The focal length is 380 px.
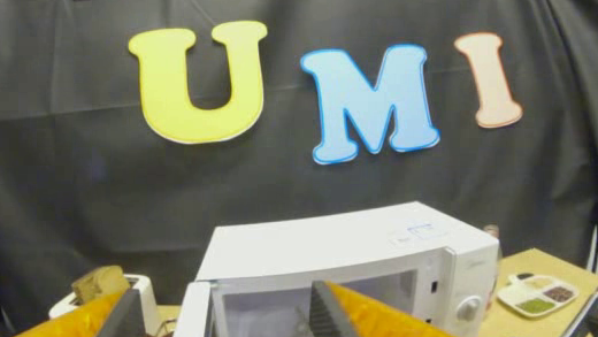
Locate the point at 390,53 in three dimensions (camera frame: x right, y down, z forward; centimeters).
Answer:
(25.7, -33.7, 92.5)

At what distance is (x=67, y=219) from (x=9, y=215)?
0.575 ft

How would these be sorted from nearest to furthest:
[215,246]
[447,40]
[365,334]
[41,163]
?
[365,334]
[215,246]
[41,163]
[447,40]

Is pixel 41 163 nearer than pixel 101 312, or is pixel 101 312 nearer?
pixel 101 312

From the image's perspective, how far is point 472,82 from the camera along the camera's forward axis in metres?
0.973

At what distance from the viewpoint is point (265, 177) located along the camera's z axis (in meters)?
0.866

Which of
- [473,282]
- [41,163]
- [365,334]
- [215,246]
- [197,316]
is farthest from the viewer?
[41,163]

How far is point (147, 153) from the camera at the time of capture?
80.0cm

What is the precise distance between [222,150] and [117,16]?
0.495m

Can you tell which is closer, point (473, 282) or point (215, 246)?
point (473, 282)

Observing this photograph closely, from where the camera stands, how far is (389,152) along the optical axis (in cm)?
92.4

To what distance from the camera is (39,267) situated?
0.772m

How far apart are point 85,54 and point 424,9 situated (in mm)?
973

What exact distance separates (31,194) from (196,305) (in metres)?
0.642

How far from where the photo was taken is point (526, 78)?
3.298 ft

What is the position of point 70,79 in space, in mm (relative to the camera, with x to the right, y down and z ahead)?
(-563, -243, 760)

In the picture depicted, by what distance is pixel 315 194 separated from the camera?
0.896 metres

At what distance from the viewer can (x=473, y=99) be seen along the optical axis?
97.2 centimetres

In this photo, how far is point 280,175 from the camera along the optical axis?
34.38 inches

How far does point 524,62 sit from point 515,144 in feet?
1.017

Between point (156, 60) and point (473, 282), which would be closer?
point (473, 282)

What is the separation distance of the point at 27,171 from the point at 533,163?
1.442 m

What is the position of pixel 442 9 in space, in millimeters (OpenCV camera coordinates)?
(467, -521, 975)
